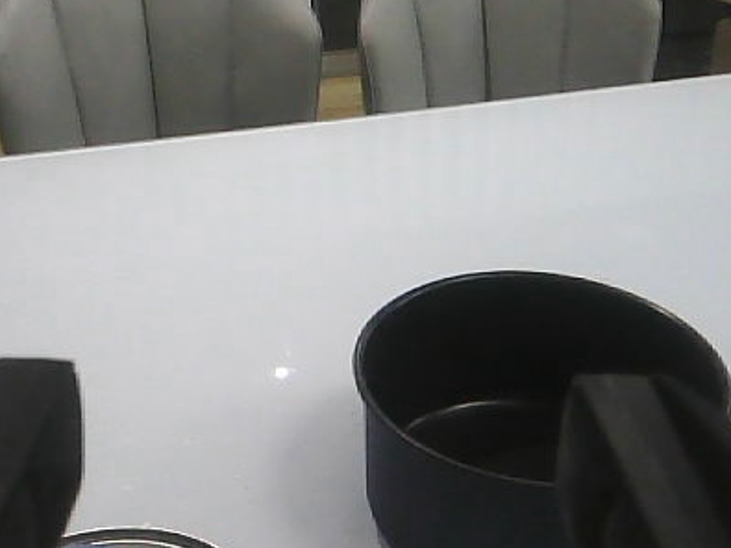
The camera sees the spot at pixel (295, 374) at a depth of 572 millimeters.
Of the spot at pixel (269, 158) and the spot at pixel (39, 460), the camera is closer to the spot at pixel (39, 460).
Out of the spot at pixel (685, 310) and the spot at pixel (295, 37), the one further from the camera is the spot at pixel (295, 37).
As the crow flies, the spot at pixel (295, 37) to the spot at pixel (685, 310) is 835 millimeters.
The straight-line distance between the spot at pixel (415, 150) and the spot at pixel (39, 460) is 819 millimeters.
The distance between the lens and the spot at pixel (415, 150) is 895 millimeters.
The spot at pixel (274, 182) is at a depth of 834 millimeters.
